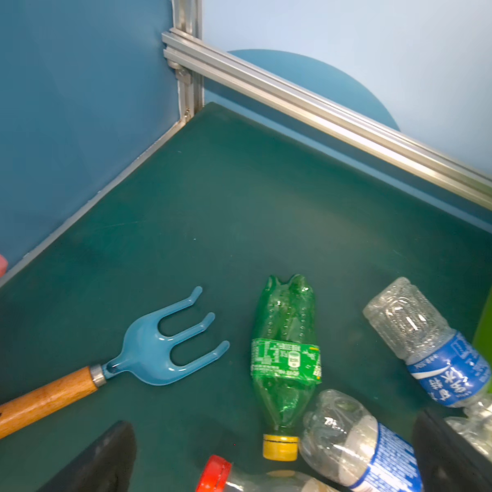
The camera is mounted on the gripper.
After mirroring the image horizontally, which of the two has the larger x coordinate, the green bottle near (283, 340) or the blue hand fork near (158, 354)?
the blue hand fork

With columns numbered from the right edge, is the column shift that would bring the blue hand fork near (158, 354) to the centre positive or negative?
negative

